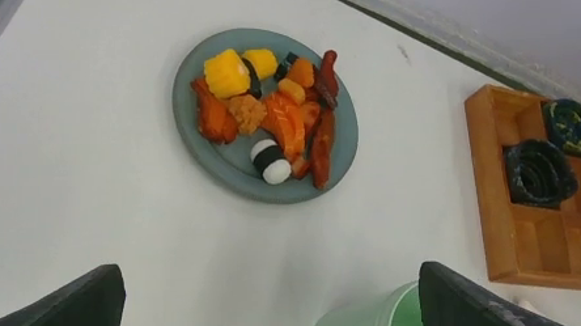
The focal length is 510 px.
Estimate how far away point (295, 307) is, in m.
0.530
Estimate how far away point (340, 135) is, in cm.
60.3
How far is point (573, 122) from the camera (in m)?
0.699
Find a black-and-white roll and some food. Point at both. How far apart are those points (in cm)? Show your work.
Black-and-white roll: at (270, 161), depth ≈ 54.0 cm
Food: at (246, 109), depth ≈ 54.5 cm
Gap across the image ≈ 6.2 cm
Depth gap = 54.5 - 54.0 = 0.5 cm
Straight-line distance = √(gap across the image² + depth gap²) = √(6.2² + 0.5²) = 6.2 cm
